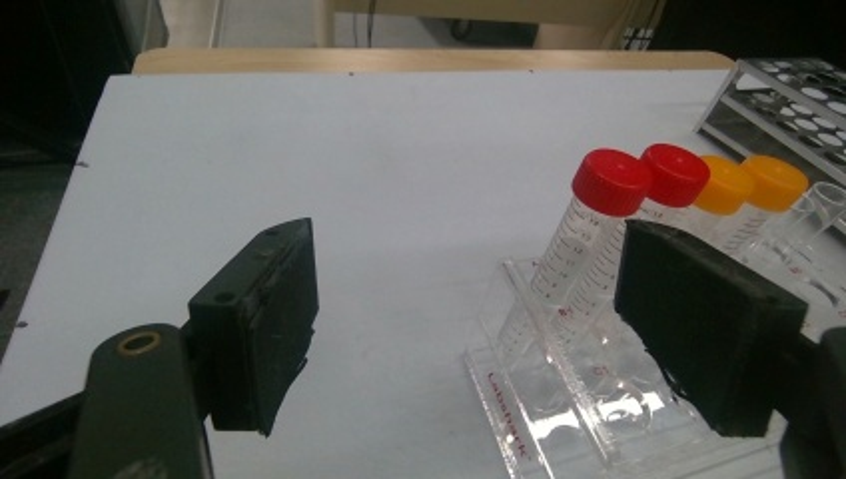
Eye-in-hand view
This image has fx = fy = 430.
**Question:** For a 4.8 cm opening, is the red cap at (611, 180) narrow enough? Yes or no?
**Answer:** Yes.

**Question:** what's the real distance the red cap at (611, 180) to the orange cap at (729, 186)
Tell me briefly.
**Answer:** I get 5.1 cm.

